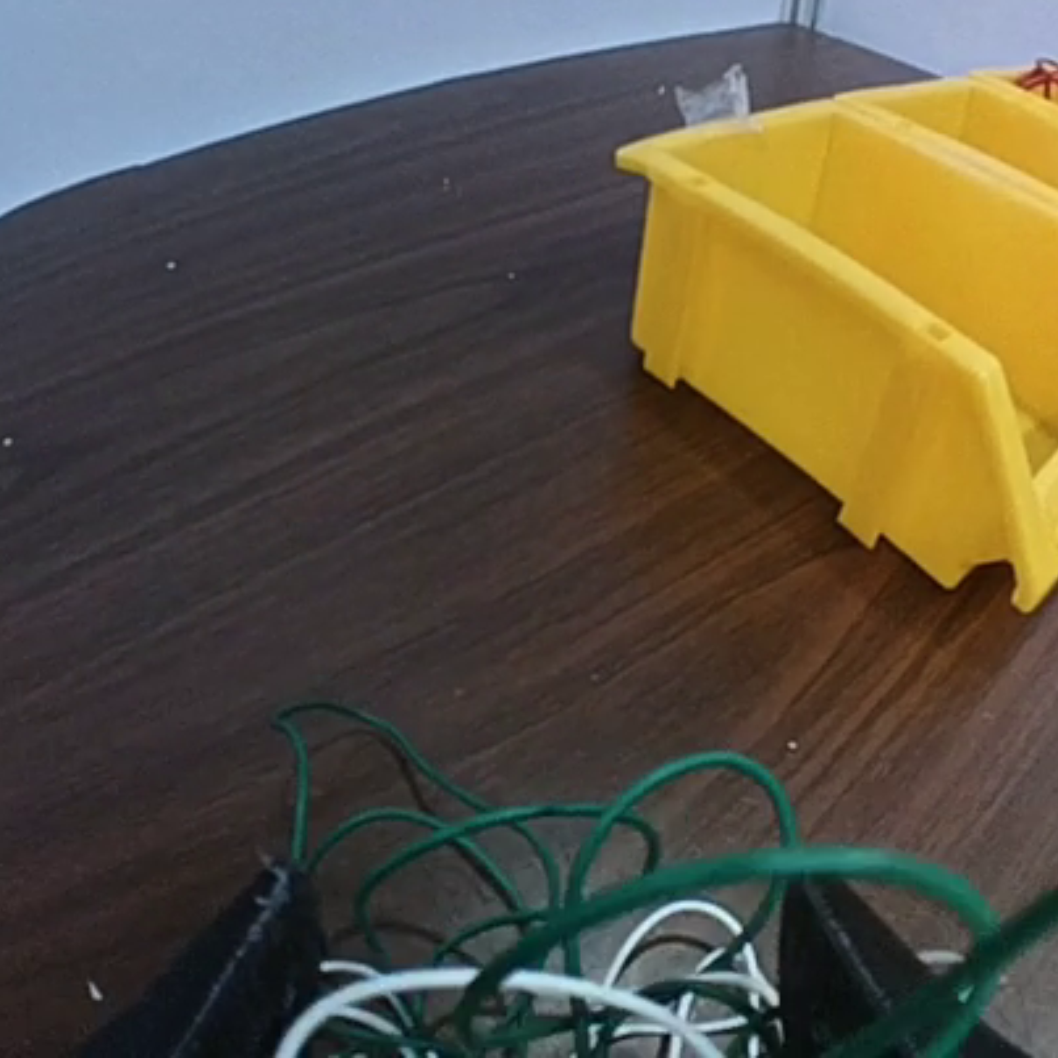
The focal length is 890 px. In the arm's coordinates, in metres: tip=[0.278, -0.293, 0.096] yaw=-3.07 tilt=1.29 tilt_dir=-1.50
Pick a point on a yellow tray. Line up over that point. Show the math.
Yellow tray: pixel (985, 219)
Going straight down, the gripper lands at: (538, 1047)
Gap right in the image ≈ 0.155 m
Gap up in the image ≈ 0.233 m
Image right, in the arm's axes = (cos(yaw), sin(yaw)) = (cos(-3.07), sin(-3.07)) = (-0.997, -0.072)
Image up, in the arm's axes = (-sin(yaw), cos(yaw)) = (0.072, -0.997)
Move = gap right * image right + gap up * image up = 0.155 * (-0.997, -0.072) + 0.233 * (0.072, -0.997) = (-0.138, -0.243) m
Target = tip + move = (0.278, -0.293) + (-0.138, -0.243) = (0.140, -0.536) m
Distance to move = sqrt((-0.138)^2 + (-0.243)^2) = 0.279 m
Lined up before moving (within 0.02 m)? 0.279 >= 0.02, so no
